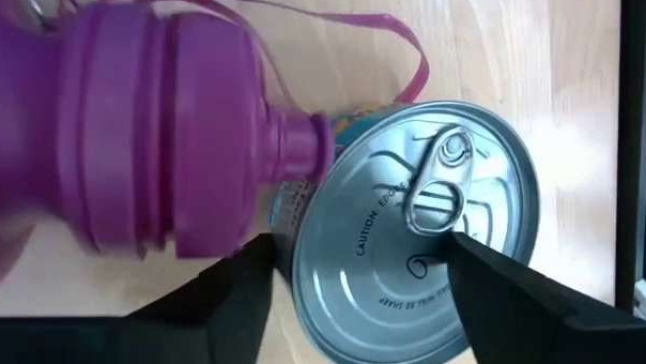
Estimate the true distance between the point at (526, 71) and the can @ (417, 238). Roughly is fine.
approx 118 millimeters
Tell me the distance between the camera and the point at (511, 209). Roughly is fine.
The camera is 109 millimeters from the point at (511, 209).
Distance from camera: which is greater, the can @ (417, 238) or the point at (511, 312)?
The can @ (417, 238) sits farther back.
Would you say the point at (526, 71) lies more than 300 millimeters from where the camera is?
No.
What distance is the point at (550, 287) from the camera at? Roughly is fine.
The depth is 70 millimeters.
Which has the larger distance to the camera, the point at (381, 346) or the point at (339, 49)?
The point at (339, 49), by depth.
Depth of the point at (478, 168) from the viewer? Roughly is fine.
102 millimeters, roughly.
